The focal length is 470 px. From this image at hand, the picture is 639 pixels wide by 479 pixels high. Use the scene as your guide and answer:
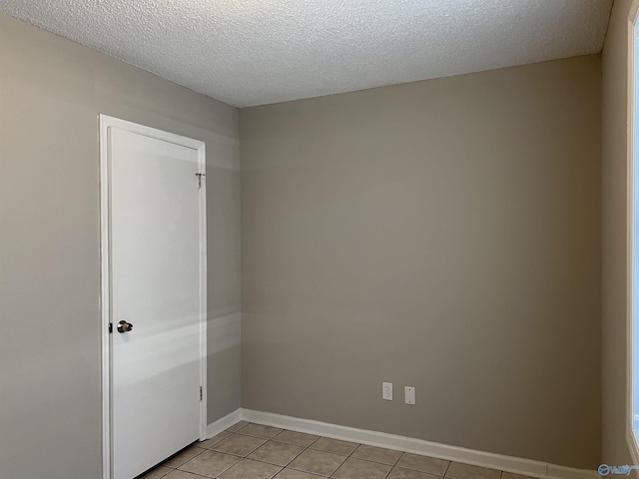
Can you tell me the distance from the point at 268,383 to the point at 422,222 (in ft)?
5.78

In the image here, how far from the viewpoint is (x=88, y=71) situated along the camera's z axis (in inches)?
103

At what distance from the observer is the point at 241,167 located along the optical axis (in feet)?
12.6

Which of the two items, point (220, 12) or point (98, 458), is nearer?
point (220, 12)

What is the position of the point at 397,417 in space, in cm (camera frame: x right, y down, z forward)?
(54, 124, 328)

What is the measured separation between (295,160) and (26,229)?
6.26 ft

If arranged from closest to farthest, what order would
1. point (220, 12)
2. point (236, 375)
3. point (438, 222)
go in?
point (220, 12), point (438, 222), point (236, 375)

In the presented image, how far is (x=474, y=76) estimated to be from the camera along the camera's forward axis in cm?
305

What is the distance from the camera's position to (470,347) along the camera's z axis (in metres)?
3.06

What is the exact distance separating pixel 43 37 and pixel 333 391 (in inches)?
112

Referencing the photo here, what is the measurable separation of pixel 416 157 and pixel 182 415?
2.38 m

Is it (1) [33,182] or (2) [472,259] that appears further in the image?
(2) [472,259]

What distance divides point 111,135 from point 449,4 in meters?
1.92

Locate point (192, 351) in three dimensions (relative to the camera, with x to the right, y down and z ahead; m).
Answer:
(-0.90, 0.79, 3.33)

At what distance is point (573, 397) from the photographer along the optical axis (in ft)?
9.19

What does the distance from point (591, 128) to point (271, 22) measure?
6.28ft

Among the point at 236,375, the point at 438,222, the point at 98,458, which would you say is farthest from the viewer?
the point at 236,375

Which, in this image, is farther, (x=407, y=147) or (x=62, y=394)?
(x=407, y=147)

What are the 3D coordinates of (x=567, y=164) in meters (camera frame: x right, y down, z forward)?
(1.47, -0.45, 2.80)

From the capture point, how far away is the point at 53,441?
2.39m

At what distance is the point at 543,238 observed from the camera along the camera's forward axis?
2.87m

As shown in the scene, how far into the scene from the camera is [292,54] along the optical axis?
273cm

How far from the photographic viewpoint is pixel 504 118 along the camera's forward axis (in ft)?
9.74
